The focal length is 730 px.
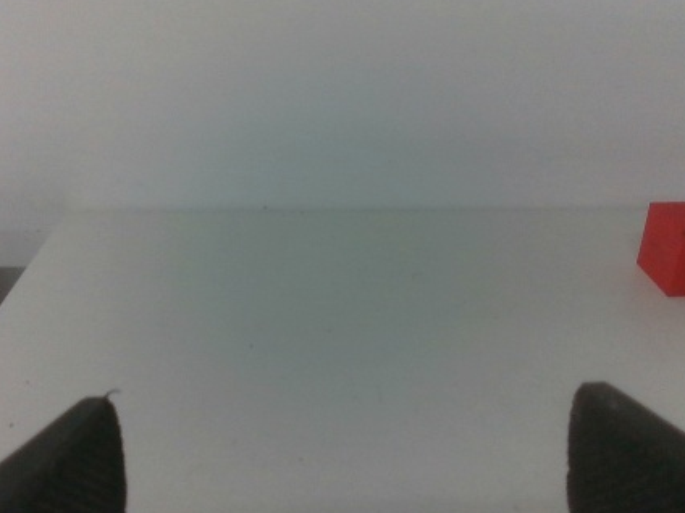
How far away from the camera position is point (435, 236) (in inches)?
24.11

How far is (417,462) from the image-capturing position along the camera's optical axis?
0.373 metres

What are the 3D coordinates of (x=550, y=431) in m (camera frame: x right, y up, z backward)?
(0.111, -0.094, -0.398)

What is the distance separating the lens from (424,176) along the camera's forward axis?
0.650 meters

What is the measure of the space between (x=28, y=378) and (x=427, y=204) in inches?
14.60

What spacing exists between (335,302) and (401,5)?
0.812 ft

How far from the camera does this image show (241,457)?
1.221ft

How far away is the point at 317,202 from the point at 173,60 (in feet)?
0.562

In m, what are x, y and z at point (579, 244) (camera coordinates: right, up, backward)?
(0.193, 0.010, -0.606)

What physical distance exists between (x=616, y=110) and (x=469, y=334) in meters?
0.277

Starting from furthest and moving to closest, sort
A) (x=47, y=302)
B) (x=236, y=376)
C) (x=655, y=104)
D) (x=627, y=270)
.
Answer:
(x=655, y=104) → (x=627, y=270) → (x=47, y=302) → (x=236, y=376)

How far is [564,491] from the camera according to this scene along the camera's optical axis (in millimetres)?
358

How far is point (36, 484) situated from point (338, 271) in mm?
465

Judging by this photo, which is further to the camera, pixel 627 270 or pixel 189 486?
pixel 627 270

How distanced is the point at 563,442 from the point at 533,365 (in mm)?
71

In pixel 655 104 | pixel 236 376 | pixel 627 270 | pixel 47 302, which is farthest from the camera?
pixel 655 104

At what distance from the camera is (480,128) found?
63.4cm

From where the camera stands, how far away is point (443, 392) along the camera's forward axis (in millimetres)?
425

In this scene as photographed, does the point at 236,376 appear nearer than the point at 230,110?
Yes

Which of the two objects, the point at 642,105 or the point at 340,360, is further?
the point at 642,105

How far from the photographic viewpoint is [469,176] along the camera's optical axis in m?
0.653

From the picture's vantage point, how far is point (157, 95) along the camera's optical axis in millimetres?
602

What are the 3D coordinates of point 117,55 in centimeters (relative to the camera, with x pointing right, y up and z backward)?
(-18.1, 16.2, -58.4)
